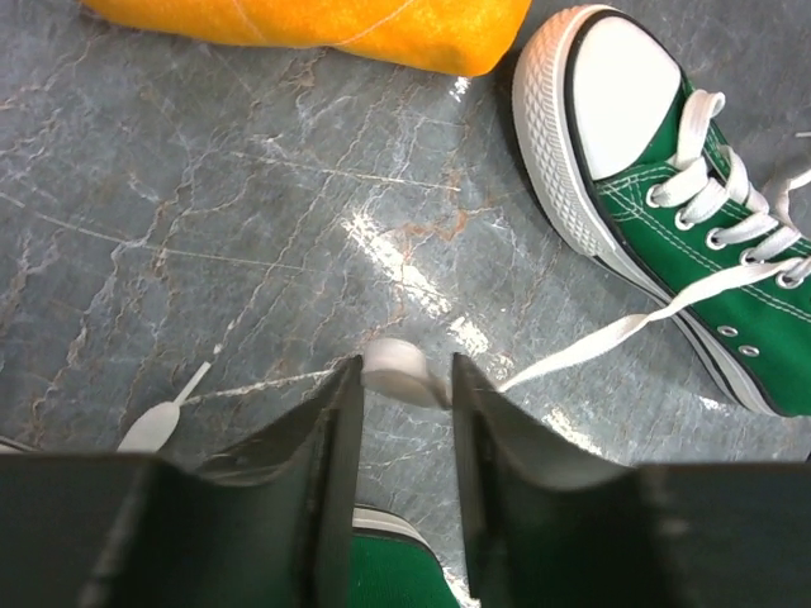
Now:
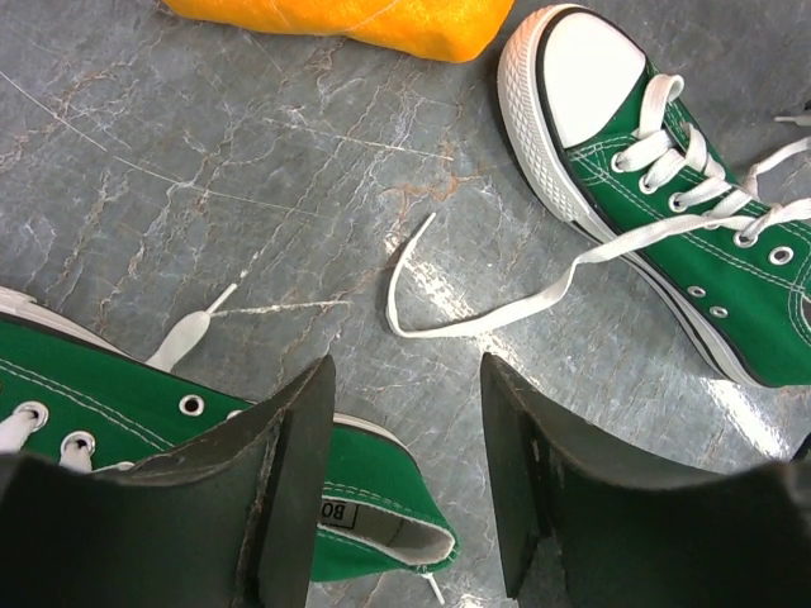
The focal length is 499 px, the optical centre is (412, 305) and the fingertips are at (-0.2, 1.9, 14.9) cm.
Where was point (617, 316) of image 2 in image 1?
[635, 352]
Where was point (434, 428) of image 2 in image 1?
[446, 499]
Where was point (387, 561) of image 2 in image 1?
out of view
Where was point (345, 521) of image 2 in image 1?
out of view
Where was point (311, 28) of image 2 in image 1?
[291, 41]
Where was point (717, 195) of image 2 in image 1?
[763, 233]
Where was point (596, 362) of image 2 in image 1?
[614, 404]
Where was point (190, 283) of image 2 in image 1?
[151, 367]
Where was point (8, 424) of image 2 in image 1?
out of view
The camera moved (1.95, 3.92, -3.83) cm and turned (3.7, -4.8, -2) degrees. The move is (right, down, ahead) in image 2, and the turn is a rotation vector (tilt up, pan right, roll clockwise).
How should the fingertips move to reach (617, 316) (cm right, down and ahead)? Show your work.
Same point in image 1: (635, 352)
Lens distortion: small
Corrected for the turn = (635, 352) rotated by (-3.7, 4.8, 2) degrees = (687, 396)
Disparity in y = 396 - 316 = 80 px
Pixels from centre = 396 - 305 = 91 px
Depth = (focal length × move down - pixels from centre × move ahead) / disparity = (499 × 3.92 - 91 × (-3.83)) / 80 = (1956.08 - (-348.53)) / 80 = 2304.61 / 80 = 28.8 cm
Right of the camera = (x - centre x) × depth / focal length = (617 - 412) × 28.8 / 499 = 11.8 cm
Down from the camera = (y - centre y) × depth / focal length = (316 - 305) × 28.8 / 499 = 0.6 cm
Offset = (right, down, depth) - fingertips = (11.8, 0.6, 28.8) - (-0.2, 1.9, 14.9) = (12.0, -1.3, 13.9) cm
Is that point where the fingertips would close? no
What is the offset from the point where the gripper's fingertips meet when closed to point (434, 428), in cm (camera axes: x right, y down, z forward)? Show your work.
Same point in image 1: (446, 499)
Lens distortion: small
Corrected for the turn = (446, 499) rotated by (-3.7, 4.8, 2) degrees = (482, 541)
Disparity in y = 541 - 428 = 113 px
Pixels from centre = 541 - 305 = 236 px
Depth = (focal length × move down - pixels from centre × move ahead) / disparity = (499 × 3.92 - 236 × (-3.83)) / 113 = (1956.08 - (-903.88)) / 113 = 2859.96 / 113 = 25.3 cm
Right of the camera = (x - centre x) × depth / focal length = (434 - 412) × 25.3 / 499 = 1.1 cm
Down from the camera = (y - centre y) × depth / focal length = (428 - 305) × 25.3 / 499 = 6.2 cm
Offset = (right, down, depth) - fingertips = (1.1, 6.2, 25.3) - (-0.2, 1.9, 14.9) = (1.3, 4.3, 10.4) cm
Is that point where the fingertips would close? no
